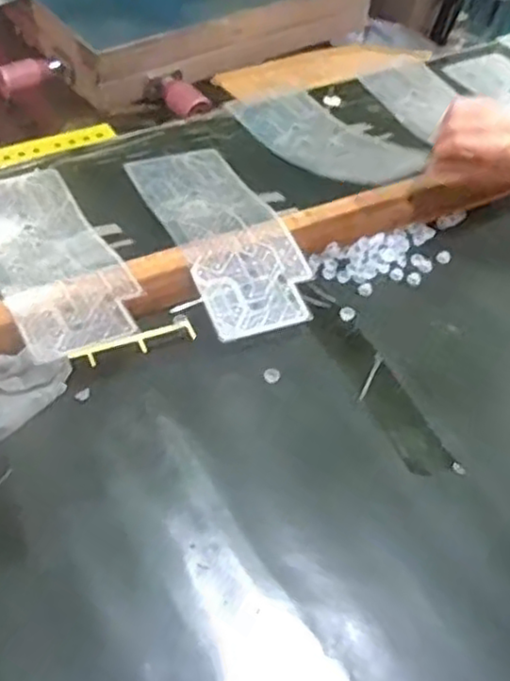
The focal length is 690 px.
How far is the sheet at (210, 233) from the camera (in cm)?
74.8
